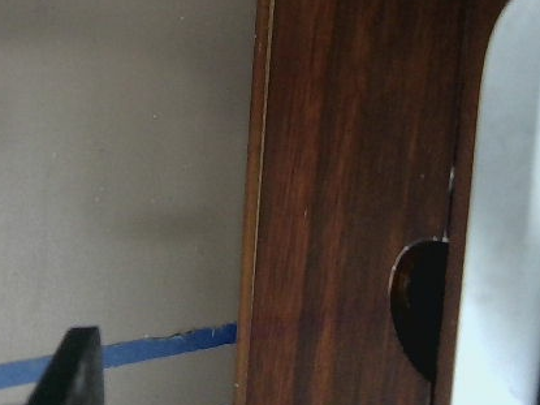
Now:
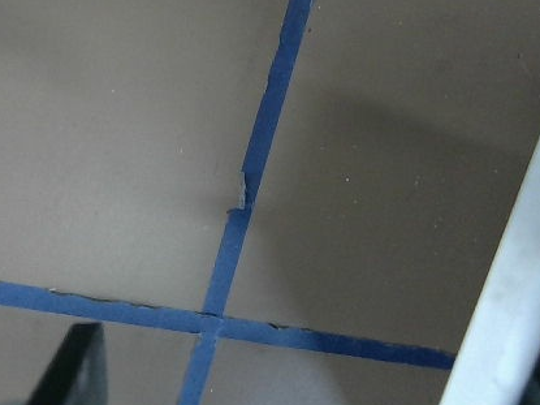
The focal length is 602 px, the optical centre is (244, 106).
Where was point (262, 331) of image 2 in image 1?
out of view
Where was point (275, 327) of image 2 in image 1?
out of view
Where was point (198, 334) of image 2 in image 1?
out of view
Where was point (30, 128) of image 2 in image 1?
out of view
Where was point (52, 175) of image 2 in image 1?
out of view
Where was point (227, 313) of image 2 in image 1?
out of view
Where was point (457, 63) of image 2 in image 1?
out of view
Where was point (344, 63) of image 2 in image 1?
out of view
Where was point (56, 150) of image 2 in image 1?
out of view
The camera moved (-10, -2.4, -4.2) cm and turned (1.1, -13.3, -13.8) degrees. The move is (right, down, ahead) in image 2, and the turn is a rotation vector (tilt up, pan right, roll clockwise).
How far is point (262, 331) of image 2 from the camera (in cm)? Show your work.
Same point in image 1: out of view, so can't triangulate
Depth by eye: about 27.5 cm
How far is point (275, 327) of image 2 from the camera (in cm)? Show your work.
Same point in image 1: out of view, so can't triangulate
Depth by eye: about 27.7 cm
